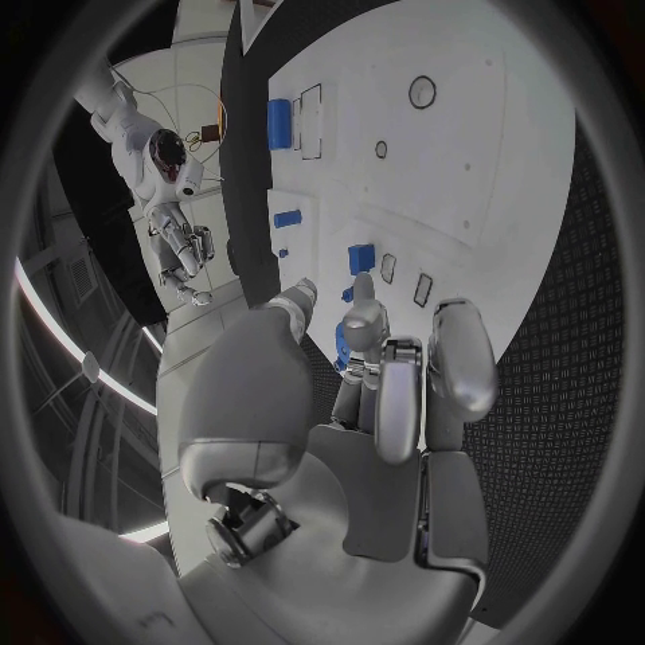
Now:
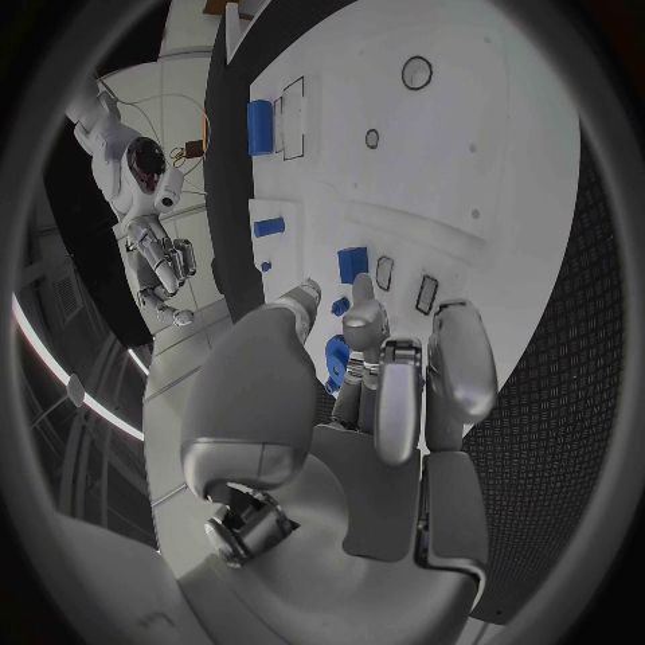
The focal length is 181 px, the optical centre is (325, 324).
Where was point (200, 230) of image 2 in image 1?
[214, 212]
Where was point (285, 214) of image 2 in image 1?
[302, 207]
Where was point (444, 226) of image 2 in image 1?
[440, 232]
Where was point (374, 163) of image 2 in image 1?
[382, 171]
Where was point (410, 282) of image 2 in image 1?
[410, 279]
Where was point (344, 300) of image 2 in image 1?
[353, 289]
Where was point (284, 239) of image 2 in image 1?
[300, 230]
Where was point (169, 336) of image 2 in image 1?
[184, 315]
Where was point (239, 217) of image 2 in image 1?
[257, 205]
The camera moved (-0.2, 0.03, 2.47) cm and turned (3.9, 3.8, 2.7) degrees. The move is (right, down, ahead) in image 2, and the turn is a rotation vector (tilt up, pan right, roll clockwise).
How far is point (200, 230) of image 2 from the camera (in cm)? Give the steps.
Same point in image 1: (214, 212)
Lens distortion: too large to triangulate
Estimated depth ≈ 130.8 cm
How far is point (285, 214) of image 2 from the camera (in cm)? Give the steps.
Same point in image 1: (302, 207)
Lens distortion: too large to triangulate
Estimated depth ≈ 20.5 cm
